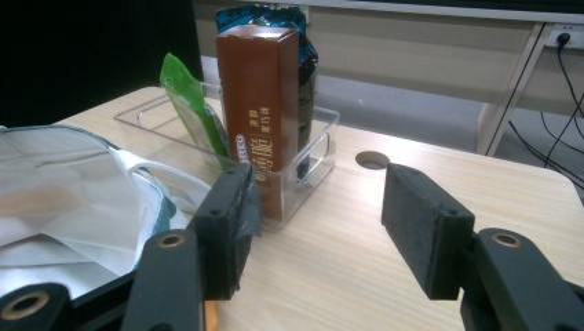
Input: Check whether the distance from the camera to pixel (477,62) is below 0.56 m. (yes/no)
Output: No
Input: camera-to-pixel (328,69) minus camera-to-pixel (75,75) (m)? Number only.
Output: 0.415
Input: Which of these two is further from the camera: pixel (353,277), pixel (37,57)?
Output: pixel (37,57)
Input: depth of pixel (21,177)
Measure in m. Number only.
Output: 0.290
Input: how far apart pixel (21,177) and pixel (353,277)
Measure in m. Number only.
Output: 0.334
Input: In three-dimensional space, how far apart are pixel (477,62) and pixel (37,57) (m)? Number only.
Output: 1.752
